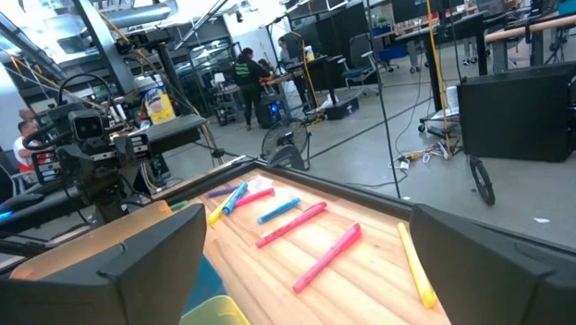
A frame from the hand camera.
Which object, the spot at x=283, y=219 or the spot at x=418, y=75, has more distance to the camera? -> The spot at x=418, y=75 is the more distant one.
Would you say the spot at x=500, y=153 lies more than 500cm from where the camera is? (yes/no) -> No
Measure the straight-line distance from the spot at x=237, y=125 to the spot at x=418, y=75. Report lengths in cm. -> It comes to 356cm.
